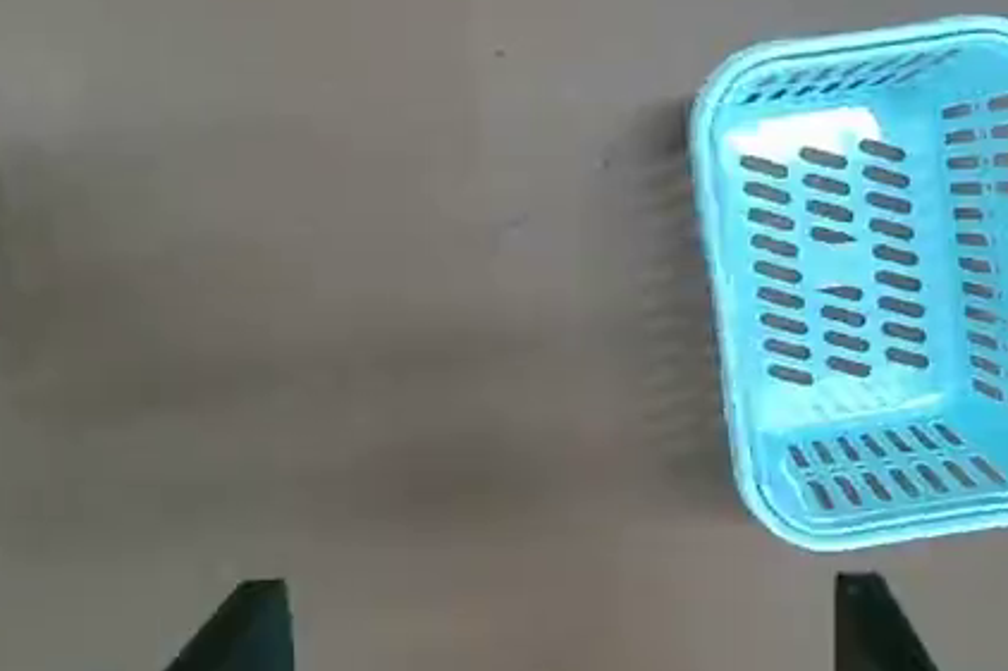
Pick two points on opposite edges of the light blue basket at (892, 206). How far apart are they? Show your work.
Physical span ~ 27.1 cm
Edge pixels: (869, 35), (937, 534)
Span in the image = sqrt((937 - 869)**2 + (534 - 35)**2) = 504 px
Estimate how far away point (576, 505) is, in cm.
65.0
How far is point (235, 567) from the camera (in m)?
0.648
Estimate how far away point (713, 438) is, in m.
0.649
